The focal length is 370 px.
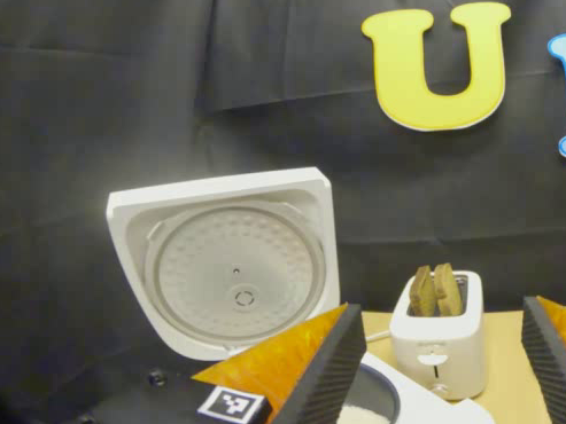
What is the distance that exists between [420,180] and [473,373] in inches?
20.60

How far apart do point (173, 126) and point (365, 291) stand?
73.4 centimetres

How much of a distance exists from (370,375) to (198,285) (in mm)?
239

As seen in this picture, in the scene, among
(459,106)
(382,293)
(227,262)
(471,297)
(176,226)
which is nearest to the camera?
(176,226)

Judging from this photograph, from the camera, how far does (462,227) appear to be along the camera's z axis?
31.31 inches

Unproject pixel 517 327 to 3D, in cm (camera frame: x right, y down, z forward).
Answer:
(46.4, 31.0, 64.1)

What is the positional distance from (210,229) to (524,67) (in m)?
0.753

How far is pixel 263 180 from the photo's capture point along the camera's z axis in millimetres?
403

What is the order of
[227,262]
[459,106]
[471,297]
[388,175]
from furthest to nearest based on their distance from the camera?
[388,175], [459,106], [471,297], [227,262]

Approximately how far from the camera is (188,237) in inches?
15.38

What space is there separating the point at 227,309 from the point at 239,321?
1.07 inches

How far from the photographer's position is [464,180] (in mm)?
763

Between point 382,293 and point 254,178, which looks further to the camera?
point 382,293

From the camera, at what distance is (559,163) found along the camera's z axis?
0.629 meters

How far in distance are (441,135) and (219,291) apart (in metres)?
0.631

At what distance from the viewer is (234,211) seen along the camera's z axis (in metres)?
0.400

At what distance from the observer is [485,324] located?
0.695 metres

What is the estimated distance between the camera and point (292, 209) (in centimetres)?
42.7

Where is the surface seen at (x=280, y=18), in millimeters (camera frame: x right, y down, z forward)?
(-52, -613, 932)

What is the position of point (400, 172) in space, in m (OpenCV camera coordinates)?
(0.279, -0.107, 0.838)

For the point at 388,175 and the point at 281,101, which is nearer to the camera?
the point at 388,175

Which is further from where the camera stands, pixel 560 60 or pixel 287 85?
pixel 287 85

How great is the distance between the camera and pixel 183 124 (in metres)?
1.023
